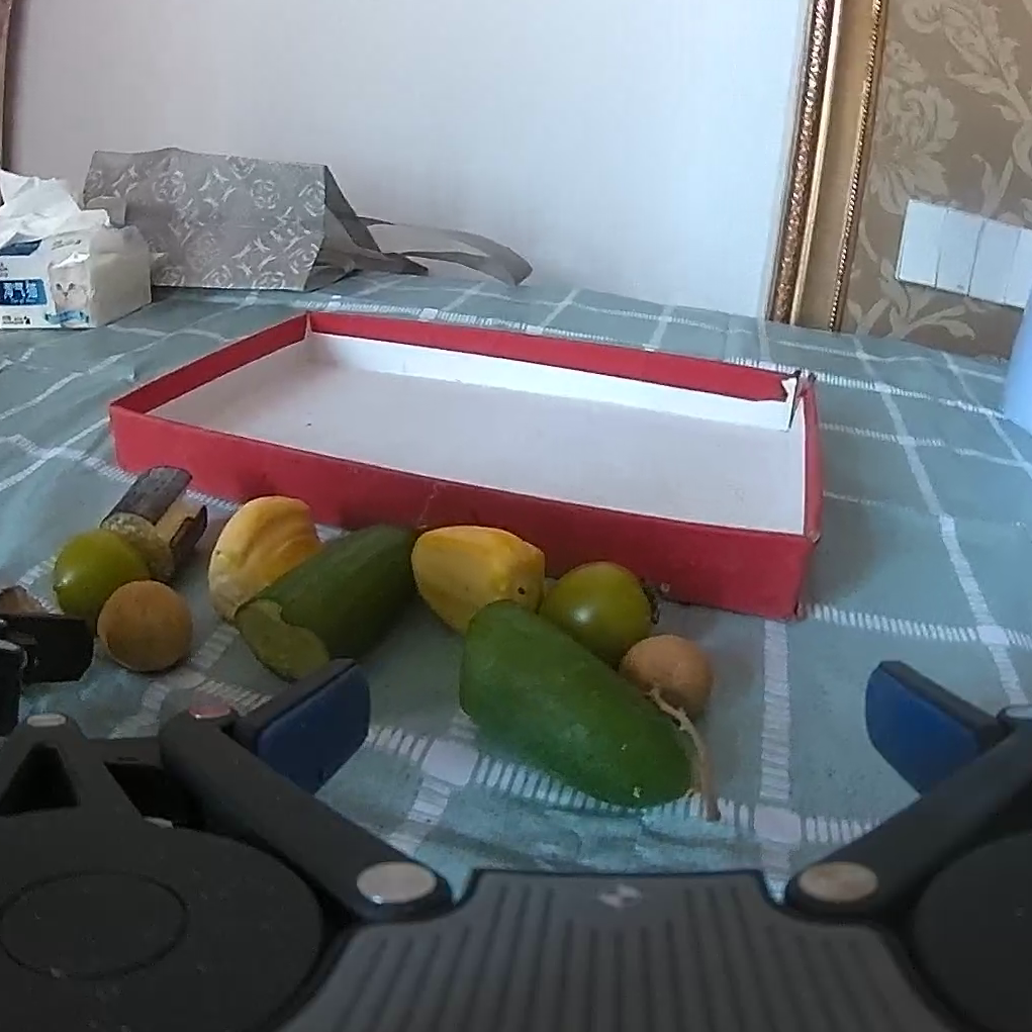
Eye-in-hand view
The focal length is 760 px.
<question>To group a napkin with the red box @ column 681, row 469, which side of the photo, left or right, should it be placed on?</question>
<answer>right</answer>
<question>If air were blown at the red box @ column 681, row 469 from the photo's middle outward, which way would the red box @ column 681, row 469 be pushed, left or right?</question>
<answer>right</answer>
